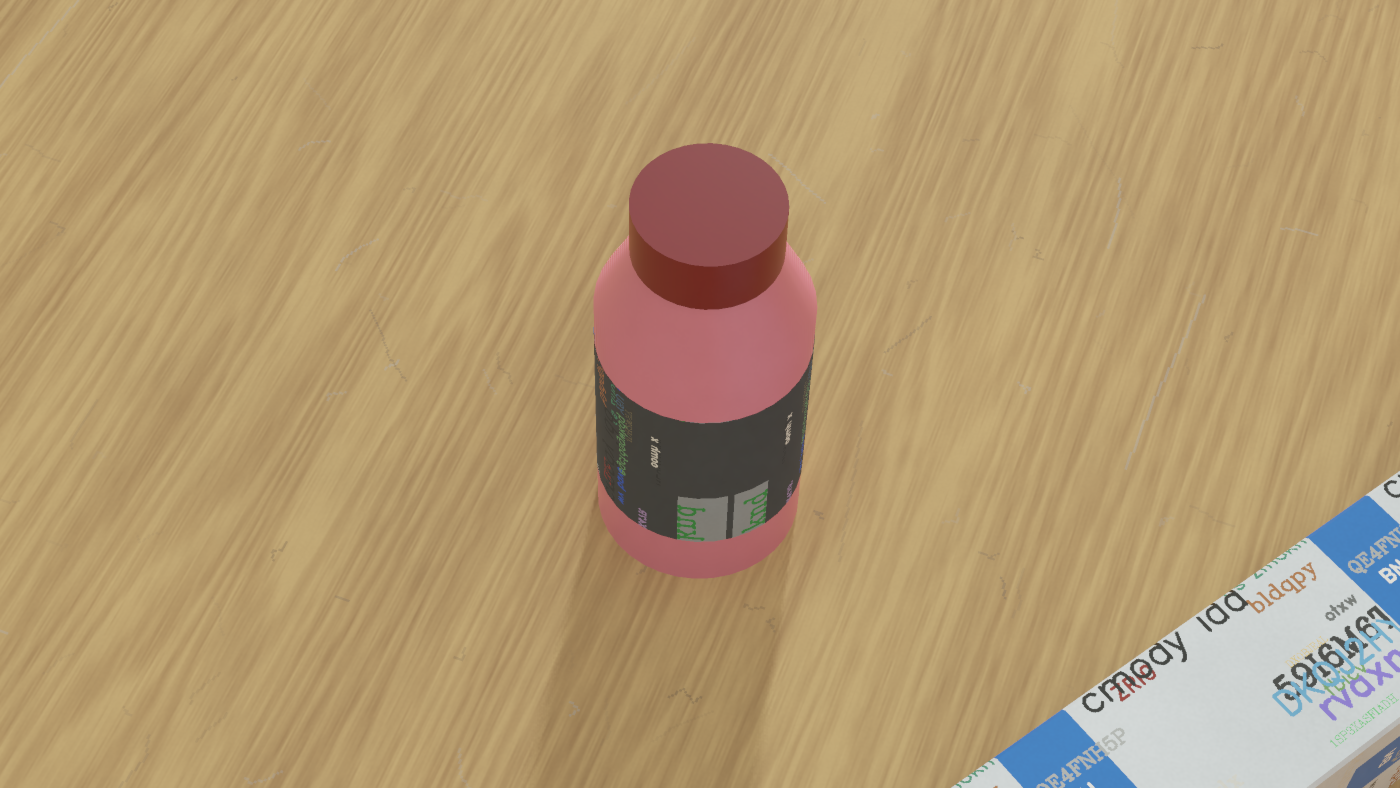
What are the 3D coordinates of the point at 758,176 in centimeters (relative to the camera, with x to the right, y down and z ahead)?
(1.1, -4.1, 45.5)

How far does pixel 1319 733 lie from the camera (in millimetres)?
452

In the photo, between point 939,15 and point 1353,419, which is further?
point 939,15

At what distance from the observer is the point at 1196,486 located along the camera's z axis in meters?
0.535

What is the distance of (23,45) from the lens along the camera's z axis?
23.80 inches

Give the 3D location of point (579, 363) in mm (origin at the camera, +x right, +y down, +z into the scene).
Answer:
(-27, -7, 551)

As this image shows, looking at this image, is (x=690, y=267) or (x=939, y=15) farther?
(x=939, y=15)

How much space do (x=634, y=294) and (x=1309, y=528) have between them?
0.168 m

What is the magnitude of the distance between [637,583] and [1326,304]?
17.8 centimetres

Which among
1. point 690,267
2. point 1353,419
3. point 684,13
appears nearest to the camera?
point 690,267

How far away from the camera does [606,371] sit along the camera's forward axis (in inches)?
18.75

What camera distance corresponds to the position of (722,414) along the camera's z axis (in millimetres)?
469

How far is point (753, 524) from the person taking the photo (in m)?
0.506

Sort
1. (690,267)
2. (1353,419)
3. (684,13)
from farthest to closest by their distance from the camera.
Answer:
(684,13) → (1353,419) → (690,267)

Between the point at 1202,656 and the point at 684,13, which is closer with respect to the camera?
the point at 1202,656

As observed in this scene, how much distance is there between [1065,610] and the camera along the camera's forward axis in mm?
516

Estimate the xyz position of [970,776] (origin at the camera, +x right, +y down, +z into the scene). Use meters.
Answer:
(0.050, 0.071, 0.446)

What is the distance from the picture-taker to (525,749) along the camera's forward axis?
0.494 m

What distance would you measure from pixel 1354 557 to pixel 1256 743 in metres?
0.048

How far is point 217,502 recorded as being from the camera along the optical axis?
527mm

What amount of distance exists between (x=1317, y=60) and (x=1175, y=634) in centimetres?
20.7

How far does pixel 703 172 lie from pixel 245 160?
0.170 metres

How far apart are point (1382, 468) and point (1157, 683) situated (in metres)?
0.111
